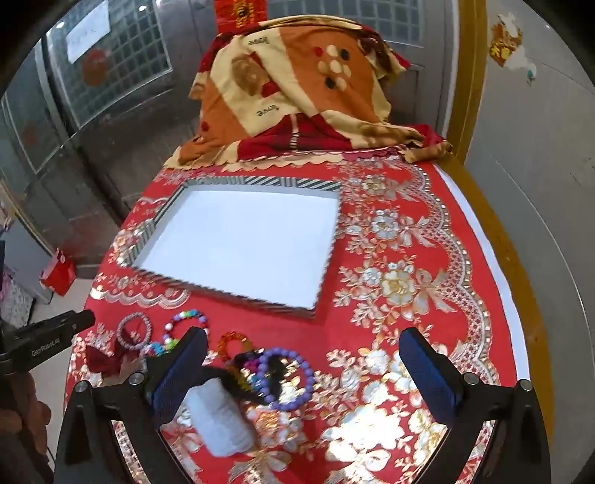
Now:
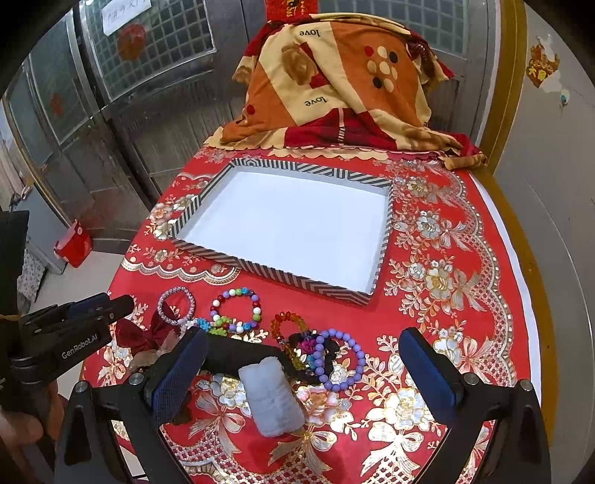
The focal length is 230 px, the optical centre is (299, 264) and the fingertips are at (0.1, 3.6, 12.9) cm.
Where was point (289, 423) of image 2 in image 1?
[237, 444]
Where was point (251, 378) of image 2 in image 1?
[194, 399]
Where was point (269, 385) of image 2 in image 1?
[212, 406]
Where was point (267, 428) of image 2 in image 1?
[218, 448]
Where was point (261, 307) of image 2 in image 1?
[209, 328]
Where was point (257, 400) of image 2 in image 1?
[203, 421]
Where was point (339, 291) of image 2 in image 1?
[280, 307]
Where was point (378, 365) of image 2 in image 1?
[330, 382]
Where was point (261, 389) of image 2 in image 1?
[204, 410]
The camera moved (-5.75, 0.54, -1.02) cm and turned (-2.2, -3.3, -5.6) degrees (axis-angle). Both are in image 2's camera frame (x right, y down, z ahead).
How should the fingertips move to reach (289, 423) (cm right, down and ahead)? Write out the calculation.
In image 1: (237, 444)
Lens distortion: too large to triangulate
Depth: about 18.5 cm
Right of the camera: about -1.0 cm
Down from the camera: about 15.6 cm
From the fingertips = (right, down, depth) - fingertips = (-1.0, 15.6, 18.5) - (0.1, 3.6, 12.9) = (-1.1, 12.0, 5.6) cm
Is that point where the fingertips would close? no
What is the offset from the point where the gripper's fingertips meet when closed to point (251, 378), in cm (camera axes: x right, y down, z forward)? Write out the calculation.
In image 1: (194, 399)
Lens distortion: too large to triangulate
Depth: about 19.5 cm
Right of the camera: about -4.6 cm
Down from the camera: about 10.8 cm
From the fingertips = (right, down, depth) - fingertips = (-4.6, 10.8, 19.5) - (0.1, 3.6, 12.9) = (-4.7, 7.2, 6.6) cm
Is that point where the fingertips would close? no
